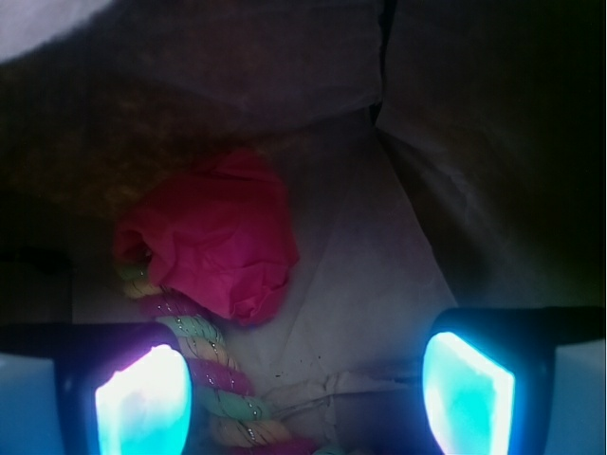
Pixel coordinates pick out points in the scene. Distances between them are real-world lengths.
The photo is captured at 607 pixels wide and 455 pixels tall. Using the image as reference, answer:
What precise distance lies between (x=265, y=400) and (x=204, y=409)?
0.023 m

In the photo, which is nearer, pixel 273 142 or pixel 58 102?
pixel 58 102

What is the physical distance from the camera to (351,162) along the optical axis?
136 mm

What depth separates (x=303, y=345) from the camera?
12.0cm

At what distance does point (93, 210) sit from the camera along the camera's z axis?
5.13 inches

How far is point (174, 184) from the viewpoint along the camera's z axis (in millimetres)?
96

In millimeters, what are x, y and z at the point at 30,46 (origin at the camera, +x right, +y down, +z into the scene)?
(-64, -46, 69)

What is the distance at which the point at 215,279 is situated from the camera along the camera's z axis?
0.301ft

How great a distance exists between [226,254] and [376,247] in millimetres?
61

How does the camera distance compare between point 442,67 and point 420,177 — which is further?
point 420,177

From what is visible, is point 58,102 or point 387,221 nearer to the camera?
point 58,102

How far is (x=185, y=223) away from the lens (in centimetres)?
8.7

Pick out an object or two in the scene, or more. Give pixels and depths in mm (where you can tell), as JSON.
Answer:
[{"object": "red paper", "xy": [219, 243], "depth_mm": 91}, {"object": "twisted rope", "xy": [213, 383]}]

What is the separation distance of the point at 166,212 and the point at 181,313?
0.048 metres

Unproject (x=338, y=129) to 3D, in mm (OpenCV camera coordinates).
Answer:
(21, -44, 133)

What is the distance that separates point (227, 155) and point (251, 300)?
0.049 m

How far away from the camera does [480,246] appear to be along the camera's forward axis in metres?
0.112

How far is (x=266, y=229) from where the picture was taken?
100 millimetres
